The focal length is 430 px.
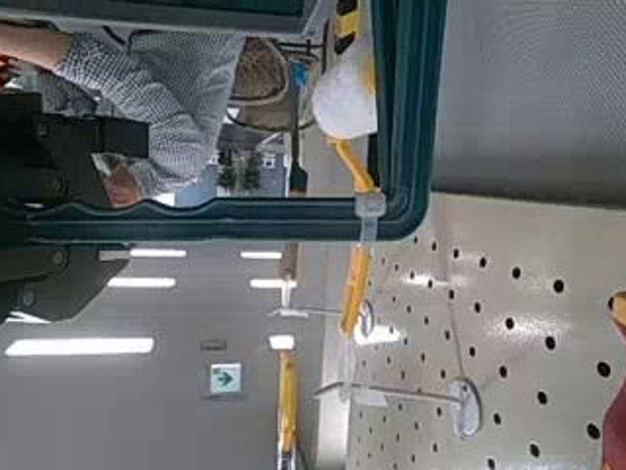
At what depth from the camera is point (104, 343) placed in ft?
10.46

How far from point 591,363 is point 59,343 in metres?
3.69

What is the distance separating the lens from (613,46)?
21.5cm

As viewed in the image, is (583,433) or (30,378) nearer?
(583,433)

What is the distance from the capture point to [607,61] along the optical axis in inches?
8.56

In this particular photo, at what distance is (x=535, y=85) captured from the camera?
265 mm

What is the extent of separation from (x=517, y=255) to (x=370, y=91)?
12.4 centimetres

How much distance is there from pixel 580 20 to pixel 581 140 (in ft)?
0.22

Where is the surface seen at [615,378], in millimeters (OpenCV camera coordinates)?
(125, 60, 178)

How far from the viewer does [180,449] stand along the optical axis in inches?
102.25

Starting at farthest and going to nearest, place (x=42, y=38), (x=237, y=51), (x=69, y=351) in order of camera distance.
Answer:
(x=69, y=351) → (x=237, y=51) → (x=42, y=38)

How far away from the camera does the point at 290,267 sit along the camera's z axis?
1.371ft

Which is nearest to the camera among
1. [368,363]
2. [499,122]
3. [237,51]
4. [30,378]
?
[499,122]

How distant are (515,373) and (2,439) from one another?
10.809 ft

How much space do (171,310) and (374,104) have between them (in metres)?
3.60

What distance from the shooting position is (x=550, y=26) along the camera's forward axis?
254 millimetres

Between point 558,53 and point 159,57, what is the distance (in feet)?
3.39

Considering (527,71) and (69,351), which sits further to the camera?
(69,351)

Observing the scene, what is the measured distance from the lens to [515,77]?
282 mm

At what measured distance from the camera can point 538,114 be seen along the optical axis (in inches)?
10.31

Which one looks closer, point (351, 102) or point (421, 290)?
point (351, 102)

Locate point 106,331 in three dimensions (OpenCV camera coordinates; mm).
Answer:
(-1627, 765, 3273)

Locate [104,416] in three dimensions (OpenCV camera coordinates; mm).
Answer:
(-1394, 1214, 2764)
